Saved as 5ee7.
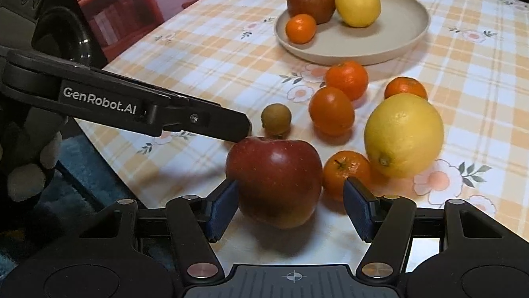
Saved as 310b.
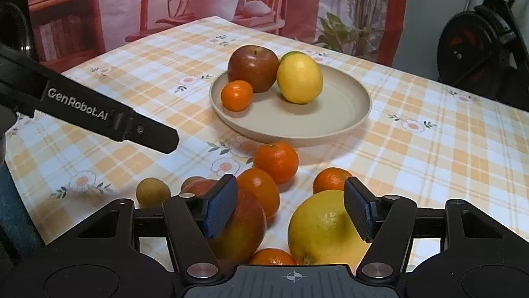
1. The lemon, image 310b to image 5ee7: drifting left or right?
Right
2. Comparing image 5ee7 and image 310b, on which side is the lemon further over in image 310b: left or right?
Left
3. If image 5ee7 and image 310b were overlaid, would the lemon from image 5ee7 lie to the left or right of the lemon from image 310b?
Right
